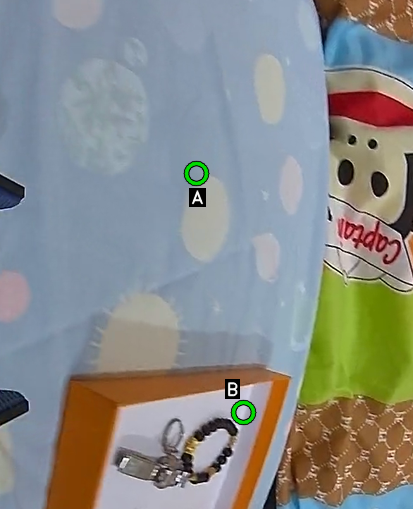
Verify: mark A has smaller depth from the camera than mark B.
yes
